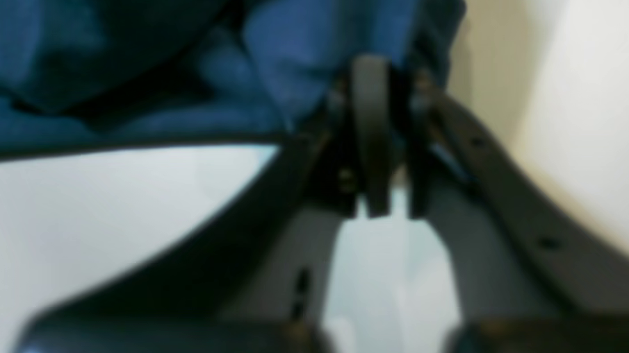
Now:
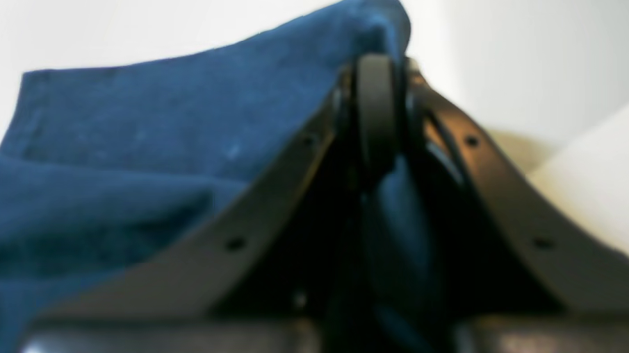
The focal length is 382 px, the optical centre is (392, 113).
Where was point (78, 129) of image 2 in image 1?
out of view
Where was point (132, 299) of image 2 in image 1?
on the gripper
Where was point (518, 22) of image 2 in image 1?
out of view
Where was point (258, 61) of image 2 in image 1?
out of view
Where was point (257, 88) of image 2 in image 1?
out of view
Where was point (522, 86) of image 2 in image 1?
out of view
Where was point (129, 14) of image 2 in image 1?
out of view
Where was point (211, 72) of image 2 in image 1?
out of view
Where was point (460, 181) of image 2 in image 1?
on the gripper
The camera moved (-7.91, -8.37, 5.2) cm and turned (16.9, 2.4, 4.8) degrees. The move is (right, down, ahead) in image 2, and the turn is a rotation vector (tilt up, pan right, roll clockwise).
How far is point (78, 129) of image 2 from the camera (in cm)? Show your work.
In image 1: out of view, so can't triangulate
Depth by eye ~ 15.9 cm
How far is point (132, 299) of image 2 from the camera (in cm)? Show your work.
In image 1: it moves with the camera, so can't triangulate
Depth by eye ~ 4.7 cm
